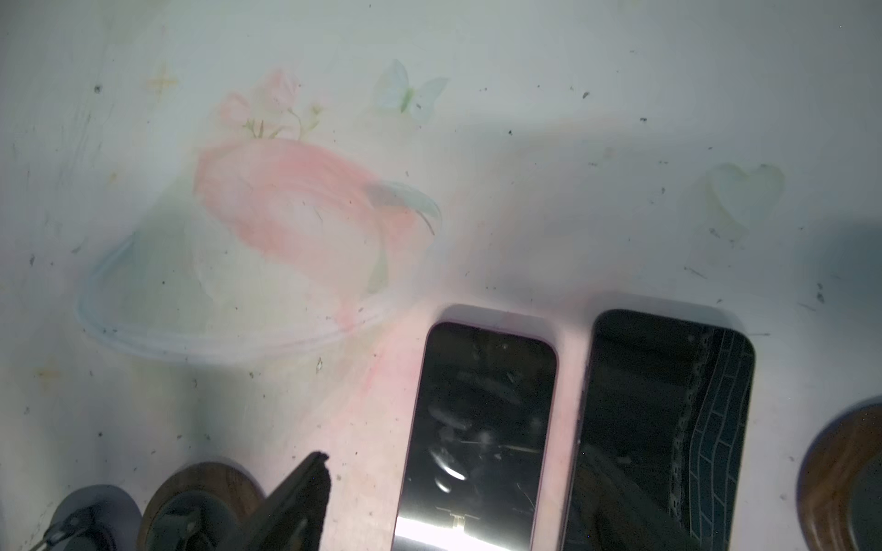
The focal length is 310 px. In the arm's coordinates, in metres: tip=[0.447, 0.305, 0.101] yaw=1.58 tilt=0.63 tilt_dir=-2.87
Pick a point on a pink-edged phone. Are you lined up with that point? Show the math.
Pink-edged phone: pixel (477, 430)
Where the gripper would land if lowered straight down: (471, 408)
Error right in the image ≈ 0.003 m
Error up in the image ≈ -0.011 m
Image right, in the arm's axes = (cos(yaw), sin(yaw)) = (cos(1.58), sin(1.58)) = (-0.009, 1.000)
Image up, in the arm's axes = (-sin(yaw), cos(yaw)) = (-1.000, -0.009)
Move = error right × image right + error up × image up = 0.003 × (-0.009, 1.000) + (-0.011) × (-1.000, -0.009) = (0.011, 0.003) m
Goal = tip + move = (0.447, 0.305) + (0.011, 0.003) = (0.458, 0.308) m
Length of the move = √(0.011² + 0.003²) = 0.011 m
Lined up (within 0.02 m)? 0.011 < 0.02, so yes
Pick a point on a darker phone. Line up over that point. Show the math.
Darker phone: pixel (668, 430)
Where the gripper would land if lowered straight down: (471, 408)
Error right in the image ≈ 0.096 m
Error up in the image ≈ -0.008 m
Image right, in the arm's axes = (cos(yaw), sin(yaw)) = (cos(1.58), sin(1.58)) = (-0.009, 1.000)
Image up, in the arm's axes = (-sin(yaw), cos(yaw)) = (-1.000, -0.009)
Move = error right × image right + error up × image up = 0.096 × (-0.009, 1.000) + (-0.008) × (-1.000, -0.009) = (0.007, 0.096) m
Goal = tip + move = (0.447, 0.305) + (0.007, 0.096) = (0.454, 0.401) m
Length of the move = √(0.007² + 0.096²) = 0.096 m
Already lined up (within 0.02 m)? 0.096 ≥ 0.02, so no
